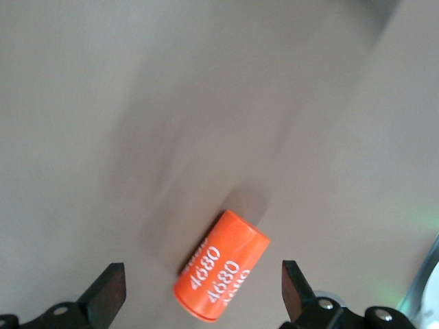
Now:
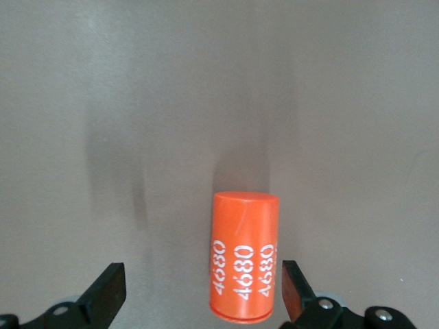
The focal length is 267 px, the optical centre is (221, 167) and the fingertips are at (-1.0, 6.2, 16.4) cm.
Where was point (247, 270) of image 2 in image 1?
[226, 281]
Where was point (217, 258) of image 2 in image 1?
[206, 260]
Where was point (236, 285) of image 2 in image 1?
[211, 288]
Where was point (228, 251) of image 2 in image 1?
[220, 260]
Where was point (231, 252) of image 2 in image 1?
[222, 263]
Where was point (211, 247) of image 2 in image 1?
[204, 249]
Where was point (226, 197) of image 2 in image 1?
[240, 220]
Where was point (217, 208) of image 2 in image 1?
[227, 224]
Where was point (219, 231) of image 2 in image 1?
[220, 242]
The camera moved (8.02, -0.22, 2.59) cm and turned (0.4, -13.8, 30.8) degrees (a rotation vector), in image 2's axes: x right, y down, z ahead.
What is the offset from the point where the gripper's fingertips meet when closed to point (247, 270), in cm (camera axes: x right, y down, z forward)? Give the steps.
Same point in image 1: (226, 281)
Lens distortion: small
With the camera's turn undone = (226, 281) rotated by (-0.4, 13.8, -30.8) degrees = (352, 253)
Shift in x = 352 − 247 = 105 px
Pixels from centre = 352 − 221 = 131 px
Depth = (focal length × move right − pixels from centre × move ahead) ÷ shift = (267 × 8.02 − 131 × 2.59) ÷ 105 = (2141.34 − 339.29) ÷ 105 = 1802.05 ÷ 105 = 17.2 cm
Right of the camera = (x − centre x) × depth ÷ focal length = (247 − 221) × 17.2 ÷ 267 = 1.7 cm
Down from the camera = (y − centre y) × depth ÷ focal length = (270 − 167) × 17.2 ÷ 267 = 6.6 cm
Offset = (right, down, depth) − fingertips = (1.7, 6.6, 17.2) − (-1.0, 6.2, 16.4) = (2.7, 0.4, 0.8) cm
Between the fingers? maybe
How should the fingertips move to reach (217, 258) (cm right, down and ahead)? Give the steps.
Same point in image 1: (206, 260)
Lens distortion: small
With the camera's turn undone = (206, 260) rotated by (-0.4, 13.8, -30.8) degrees = (321, 243)
Shift in x = 321 − 217 = 104 px
Pixels from centre = 321 − 221 = 100 px
Depth = (focal length × move right − pixels from centre × move ahead) ÷ shift = (267 × 8.02 − 100 × 2.59) ÷ 104 = (2141.34 − 259) ÷ 104 = 1882.34 ÷ 104 = 18.1 cm
Right of the camera = (x − centre x) × depth ÷ focal length = (217 − 221) × 18.1 ÷ 267 = -0.3 cm
Down from the camera = (y − centre y) × depth ÷ focal length = (258 − 167) × 18.1 ÷ 267 = 6.2 cm
Offset = (right, down, depth) − fingertips = (-0.3, 6.2, 18.1) − (-1.0, 6.2, 16.4) = (0.7, 0.0, 1.7) cm
Between the fingers? no
